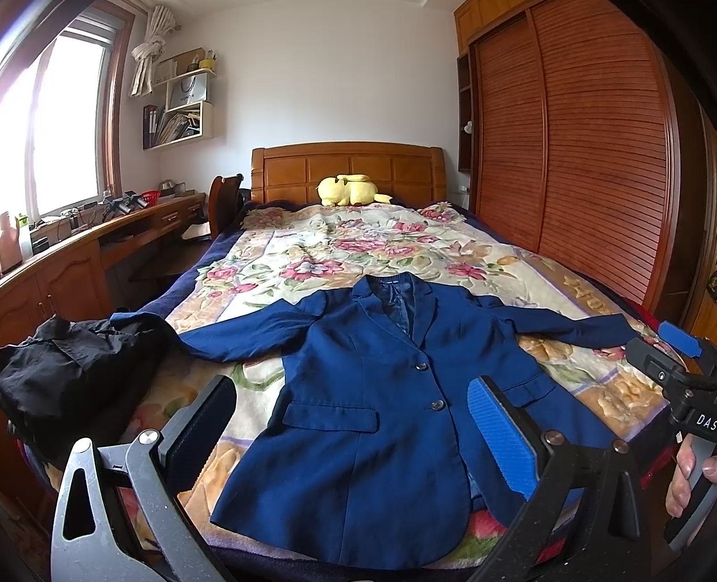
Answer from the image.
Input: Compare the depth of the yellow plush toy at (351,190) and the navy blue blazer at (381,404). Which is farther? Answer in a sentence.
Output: The yellow plush toy sits farther back.
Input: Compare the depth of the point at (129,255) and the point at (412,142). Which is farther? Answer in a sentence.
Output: The point at (412,142) sits farther back.
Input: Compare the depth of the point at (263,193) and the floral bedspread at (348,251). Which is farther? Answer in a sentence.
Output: The point at (263,193) sits farther back.
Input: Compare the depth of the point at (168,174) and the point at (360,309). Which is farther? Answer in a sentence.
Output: The point at (168,174) sits farther back.
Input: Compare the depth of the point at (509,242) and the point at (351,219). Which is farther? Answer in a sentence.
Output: The point at (351,219) sits farther back.
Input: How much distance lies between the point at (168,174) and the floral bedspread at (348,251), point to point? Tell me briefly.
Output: Close to 5.9 ft.
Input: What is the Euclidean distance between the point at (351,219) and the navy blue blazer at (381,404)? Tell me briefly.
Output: approx 4.3 ft
